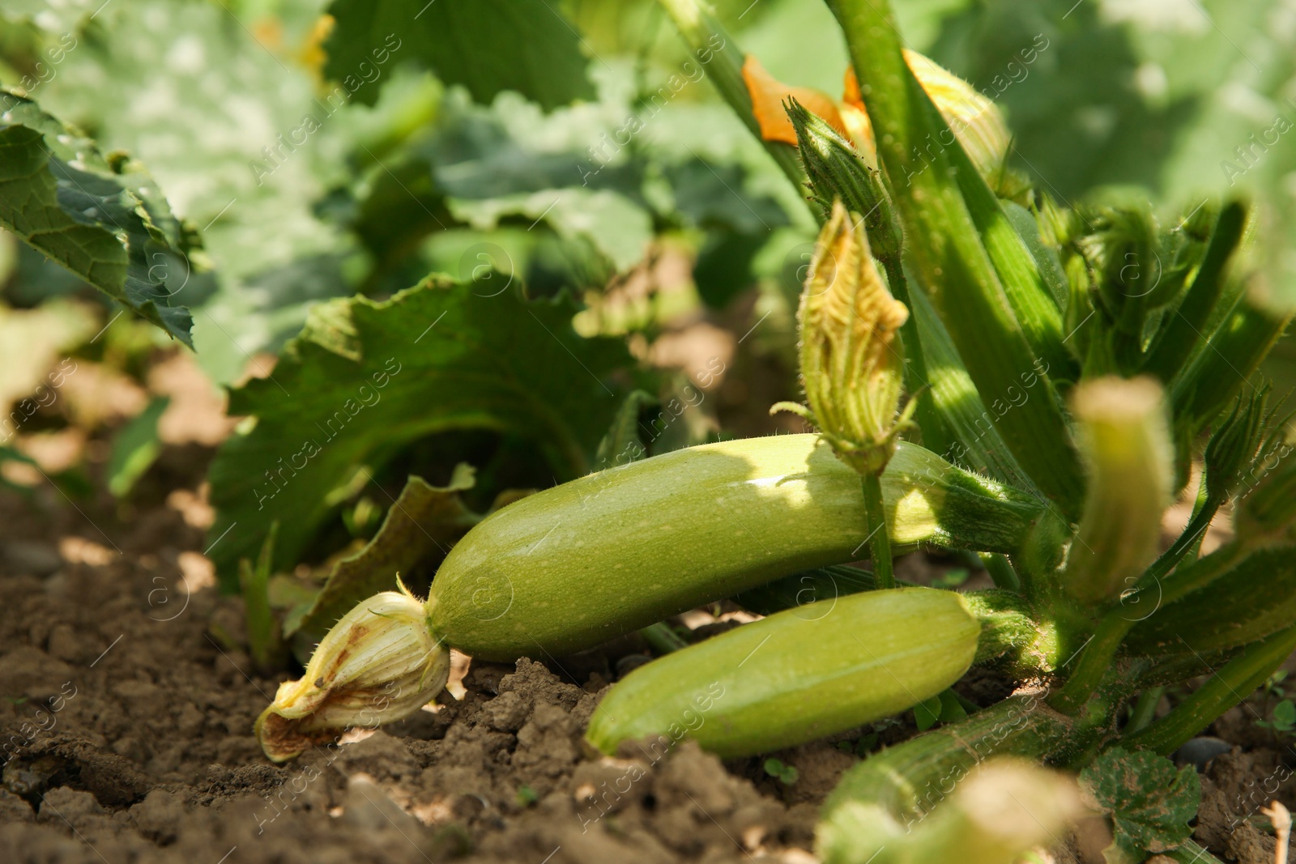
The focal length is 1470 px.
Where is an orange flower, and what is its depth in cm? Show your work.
Location: (857, 123)
Endpoints: (748, 92), (1004, 125)
Span in pixels = sqrt((1004 - 748)**2 + (125 - 92)**2) = 258 px
Actual span ~ 8.0 cm
Distance = focal length * actual span / span in pixels = 1470 * 8.0 / 258 = 45.6 cm
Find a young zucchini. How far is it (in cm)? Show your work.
Location: (633, 565)
Endpoints: (263, 714), (1034, 500)
Span in pixels = sqrt((1034 - 263)**2 + (714 - 500)**2) = 800 px
Actual span ~ 22.7 cm
Distance = focal length * actual span / span in pixels = 1470 * 22.7 / 800 = 41.7 cm
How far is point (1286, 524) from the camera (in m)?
0.35
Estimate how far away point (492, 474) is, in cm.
59.6
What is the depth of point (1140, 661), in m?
0.42
